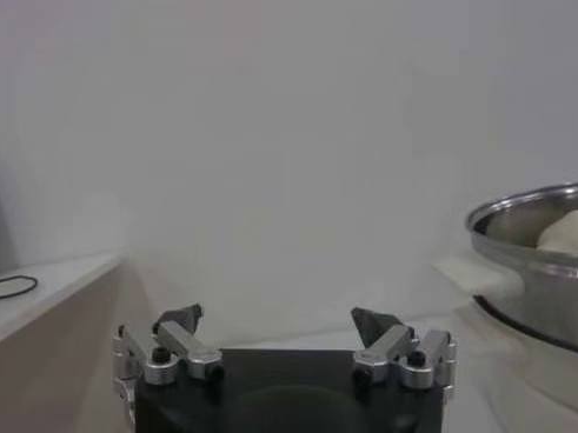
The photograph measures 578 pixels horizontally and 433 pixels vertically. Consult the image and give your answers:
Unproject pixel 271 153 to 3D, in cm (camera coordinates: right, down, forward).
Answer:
(-3.1, -10.4, 64.9)

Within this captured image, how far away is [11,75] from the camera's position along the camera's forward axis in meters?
0.66

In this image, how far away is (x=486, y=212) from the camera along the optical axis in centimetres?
44.9

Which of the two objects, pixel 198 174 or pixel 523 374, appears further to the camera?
pixel 198 174

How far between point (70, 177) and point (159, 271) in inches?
9.34

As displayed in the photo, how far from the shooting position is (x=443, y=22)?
1.992 feet

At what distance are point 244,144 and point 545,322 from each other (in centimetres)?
48.2

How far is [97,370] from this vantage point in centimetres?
73.1

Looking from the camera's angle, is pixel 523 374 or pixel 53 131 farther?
pixel 53 131

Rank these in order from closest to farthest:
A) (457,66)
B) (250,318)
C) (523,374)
(523,374) → (457,66) → (250,318)

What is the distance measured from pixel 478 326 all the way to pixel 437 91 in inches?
15.59

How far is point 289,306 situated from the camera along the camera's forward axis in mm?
681

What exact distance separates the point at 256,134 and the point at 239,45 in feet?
0.48

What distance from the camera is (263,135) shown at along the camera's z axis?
0.65 meters

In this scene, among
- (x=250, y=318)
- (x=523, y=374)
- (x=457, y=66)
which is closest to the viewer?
(x=523, y=374)

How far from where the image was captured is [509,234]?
17.75 inches

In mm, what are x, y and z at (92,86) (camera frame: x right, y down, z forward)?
(-344, -227, 655)

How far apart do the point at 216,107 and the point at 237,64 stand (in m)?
0.08

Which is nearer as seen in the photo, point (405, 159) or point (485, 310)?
point (485, 310)

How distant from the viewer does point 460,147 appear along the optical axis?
24.81 inches

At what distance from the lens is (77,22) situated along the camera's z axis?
0.64 m

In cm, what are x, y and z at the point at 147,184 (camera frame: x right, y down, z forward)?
(-25.1, -5.7, 67.1)

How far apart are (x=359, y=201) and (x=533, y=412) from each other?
0.38 m
